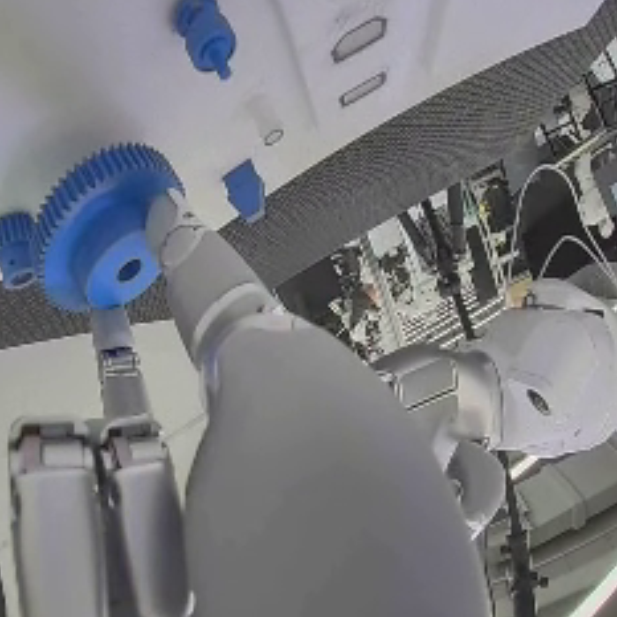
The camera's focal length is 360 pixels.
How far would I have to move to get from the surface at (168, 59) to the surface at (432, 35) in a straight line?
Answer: 130 mm
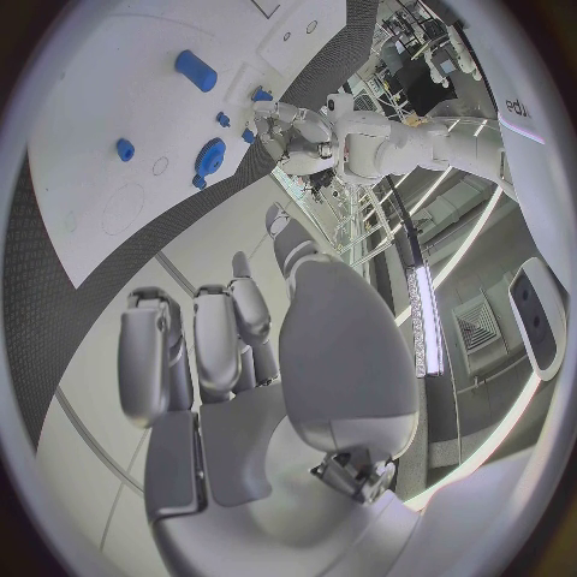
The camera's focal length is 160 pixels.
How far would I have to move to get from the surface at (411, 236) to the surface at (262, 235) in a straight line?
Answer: 1102 mm
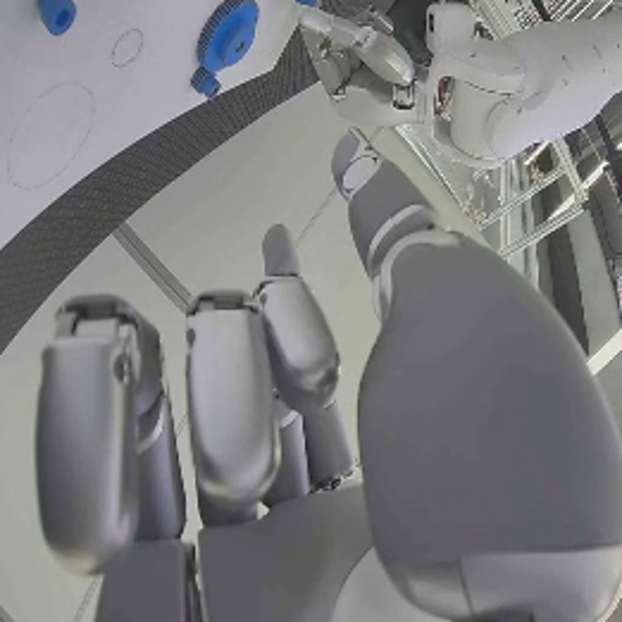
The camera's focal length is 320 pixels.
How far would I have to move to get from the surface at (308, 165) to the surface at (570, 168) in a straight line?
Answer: 1161 mm
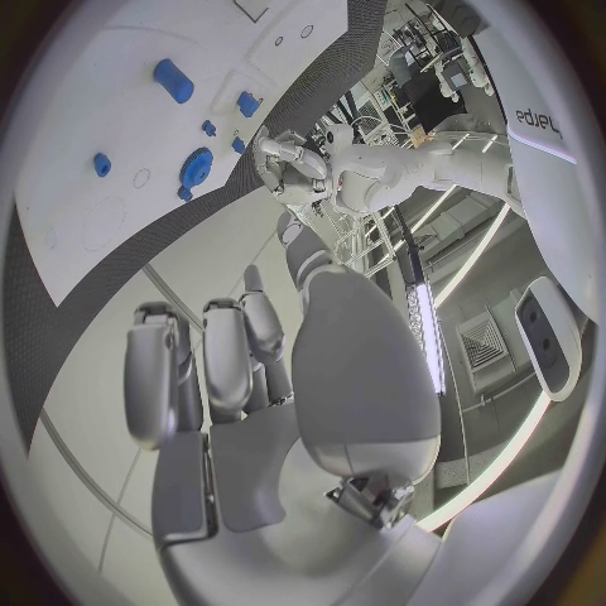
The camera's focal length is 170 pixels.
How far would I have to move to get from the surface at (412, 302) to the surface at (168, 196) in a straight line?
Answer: 813 mm
